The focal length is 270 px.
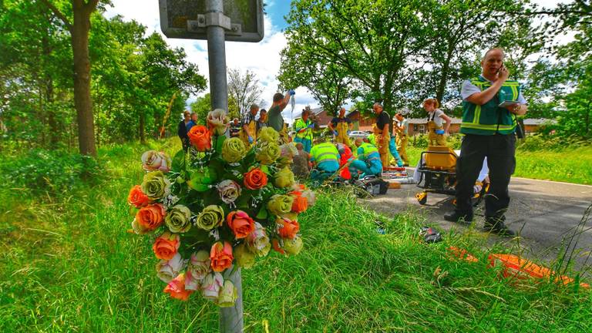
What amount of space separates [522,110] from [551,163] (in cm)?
873

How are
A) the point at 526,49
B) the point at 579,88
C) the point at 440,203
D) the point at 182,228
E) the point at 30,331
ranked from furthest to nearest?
the point at 579,88, the point at 526,49, the point at 440,203, the point at 30,331, the point at 182,228

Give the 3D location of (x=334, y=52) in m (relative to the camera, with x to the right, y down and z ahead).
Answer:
(3.02, -8.82, 20.75)

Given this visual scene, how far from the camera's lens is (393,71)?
63.5 ft

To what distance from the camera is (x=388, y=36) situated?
18203 mm

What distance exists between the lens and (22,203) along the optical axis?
344 centimetres

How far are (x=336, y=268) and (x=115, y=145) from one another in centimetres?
1411

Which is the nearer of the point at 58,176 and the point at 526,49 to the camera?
the point at 58,176

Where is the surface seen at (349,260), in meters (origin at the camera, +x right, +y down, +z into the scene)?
(0.49, 0.85, 2.44)

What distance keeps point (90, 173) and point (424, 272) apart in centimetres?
537

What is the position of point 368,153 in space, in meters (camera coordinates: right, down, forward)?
(1.54, -0.27, 5.73)

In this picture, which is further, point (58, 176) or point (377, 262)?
point (58, 176)

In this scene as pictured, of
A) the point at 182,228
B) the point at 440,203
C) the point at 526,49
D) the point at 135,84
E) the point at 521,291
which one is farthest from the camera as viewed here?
the point at 135,84

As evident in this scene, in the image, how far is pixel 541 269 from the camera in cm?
208

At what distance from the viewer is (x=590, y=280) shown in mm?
2104

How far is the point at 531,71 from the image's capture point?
21.1 meters

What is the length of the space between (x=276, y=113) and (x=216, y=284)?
6156mm

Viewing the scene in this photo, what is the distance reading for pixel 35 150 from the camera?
4.92 m

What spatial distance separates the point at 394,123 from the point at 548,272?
894cm

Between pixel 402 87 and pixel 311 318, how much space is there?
21782mm

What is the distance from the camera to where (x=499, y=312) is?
1.70 metres

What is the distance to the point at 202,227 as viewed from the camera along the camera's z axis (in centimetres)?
96

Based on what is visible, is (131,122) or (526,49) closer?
(526,49)
